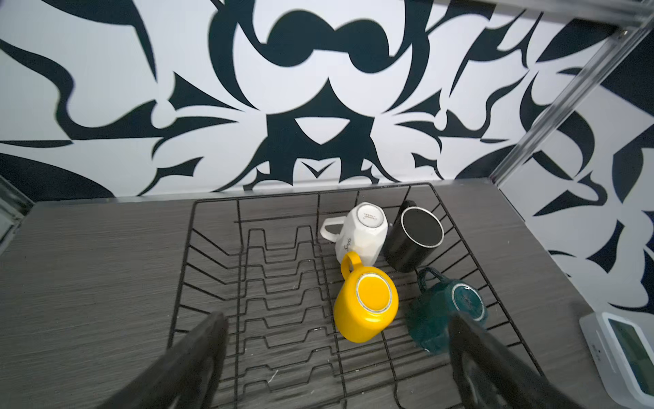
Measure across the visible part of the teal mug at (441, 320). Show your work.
Actual size ≈ 12.5 cm
Opposite edges: (428, 351), (459, 279)
Size in the image = √((459 − 428)² + (351 − 279)²) = 78 px
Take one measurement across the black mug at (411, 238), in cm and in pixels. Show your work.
Actual size ≈ 12.1 cm
Opposite edges: (393, 267), (429, 211)
Size in the image = √((429 − 393)² + (267 − 211)²) = 67 px
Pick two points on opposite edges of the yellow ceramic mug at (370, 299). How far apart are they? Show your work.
Actual size ≈ 8.3 cm
Opposite edges: (338, 294), (398, 304)
Size in the image = √((398 − 338)² + (304 − 294)²) = 61 px
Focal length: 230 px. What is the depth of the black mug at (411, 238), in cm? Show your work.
Distance = focal length × actual size ÷ size in the image = 230 × 12.1 ÷ 67 = 41.5 cm
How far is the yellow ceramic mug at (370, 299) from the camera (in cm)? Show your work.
Distance = focal length × actual size ÷ size in the image = 230 × 8.3 ÷ 61 = 31.3 cm
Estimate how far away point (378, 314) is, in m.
0.299
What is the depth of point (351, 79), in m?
0.437
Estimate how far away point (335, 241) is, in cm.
45.7
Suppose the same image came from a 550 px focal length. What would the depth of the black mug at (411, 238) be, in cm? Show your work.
Distance = focal length × actual size ÷ size in the image = 550 × 12.1 ÷ 67 = 99.3 cm
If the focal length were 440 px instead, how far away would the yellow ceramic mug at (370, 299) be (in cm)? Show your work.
Distance = focal length × actual size ÷ size in the image = 440 × 8.3 ÷ 61 = 59.9 cm
